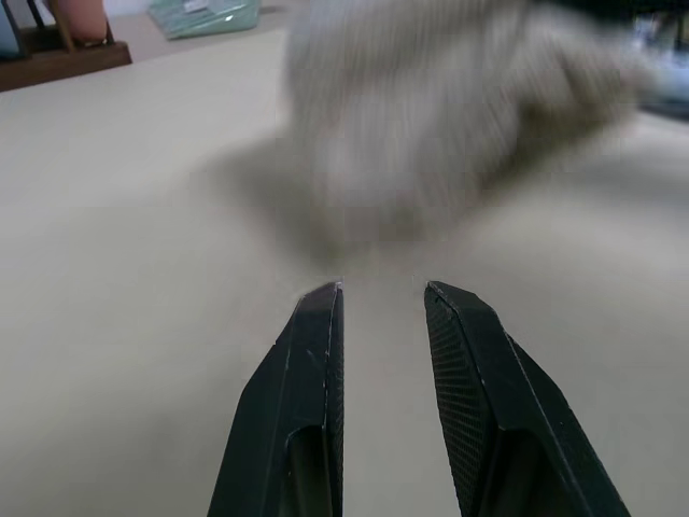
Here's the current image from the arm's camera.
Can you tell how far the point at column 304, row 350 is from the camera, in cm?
Its depth is about 6.9 cm.
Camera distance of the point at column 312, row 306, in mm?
Roughly 81 mm from the viewpoint.
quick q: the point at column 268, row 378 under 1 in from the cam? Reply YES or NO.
NO
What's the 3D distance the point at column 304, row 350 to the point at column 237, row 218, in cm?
Looks like 16.5 cm.
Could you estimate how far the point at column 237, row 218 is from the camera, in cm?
It's about 22.2 cm away.
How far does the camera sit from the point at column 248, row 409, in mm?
Estimated at 62 mm.
